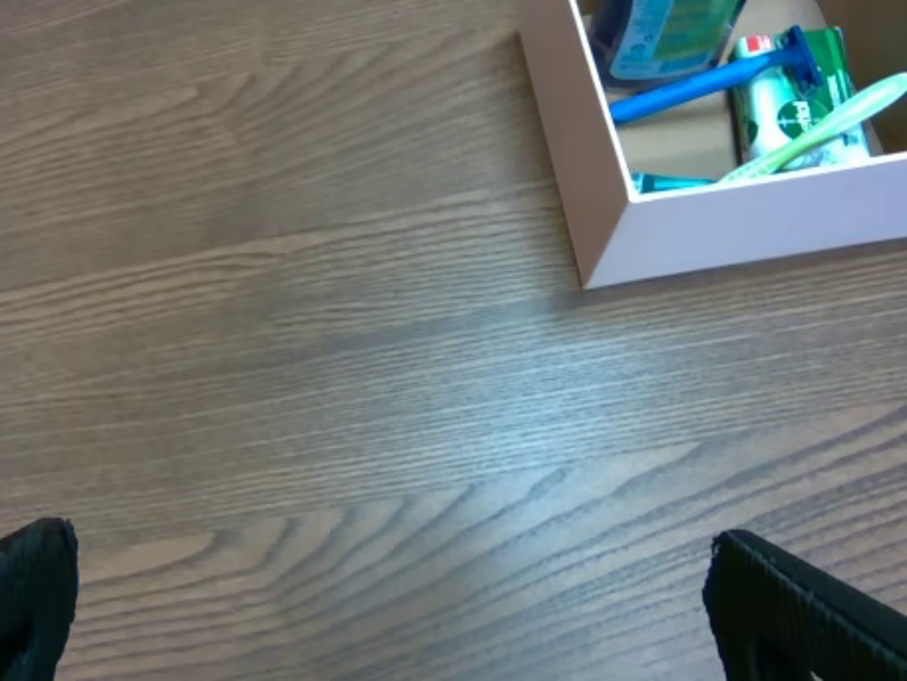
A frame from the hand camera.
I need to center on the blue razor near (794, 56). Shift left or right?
right
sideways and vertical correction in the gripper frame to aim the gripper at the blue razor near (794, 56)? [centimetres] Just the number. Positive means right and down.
21.3, -5.0
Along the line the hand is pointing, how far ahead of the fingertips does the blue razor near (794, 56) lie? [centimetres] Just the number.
30.1
